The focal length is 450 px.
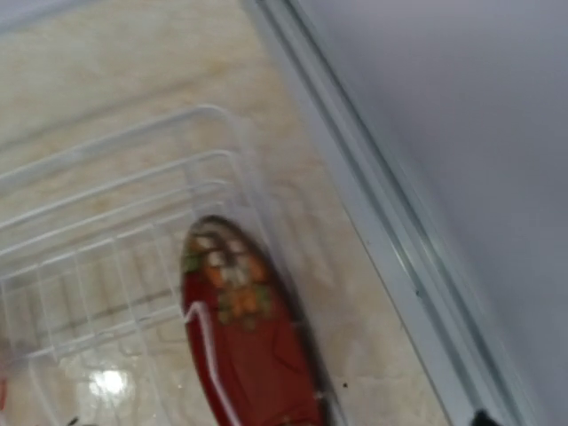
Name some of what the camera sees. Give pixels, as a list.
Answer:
- dark red plate [249,347]

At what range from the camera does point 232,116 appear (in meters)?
0.375

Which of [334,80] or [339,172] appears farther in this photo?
[334,80]

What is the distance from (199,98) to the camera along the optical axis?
1.249 feet

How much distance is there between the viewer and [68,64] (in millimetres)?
393

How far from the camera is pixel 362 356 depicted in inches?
12.04

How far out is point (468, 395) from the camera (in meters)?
0.297

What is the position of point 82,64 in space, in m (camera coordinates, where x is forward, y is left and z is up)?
(0.393, 0.184, 0.140)

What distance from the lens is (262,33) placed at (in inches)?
16.29

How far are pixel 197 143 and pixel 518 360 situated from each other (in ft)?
0.983

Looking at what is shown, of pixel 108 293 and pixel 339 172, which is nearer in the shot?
pixel 108 293

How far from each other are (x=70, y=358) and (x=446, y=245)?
0.963ft

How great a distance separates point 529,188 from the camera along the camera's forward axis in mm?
243

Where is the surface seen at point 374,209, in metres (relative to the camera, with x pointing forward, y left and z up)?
(0.351, -0.075, 0.003)

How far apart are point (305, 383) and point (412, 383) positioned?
167 mm

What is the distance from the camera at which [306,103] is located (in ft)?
1.257

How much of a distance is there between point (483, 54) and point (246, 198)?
0.196m

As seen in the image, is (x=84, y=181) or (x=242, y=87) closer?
(x=84, y=181)
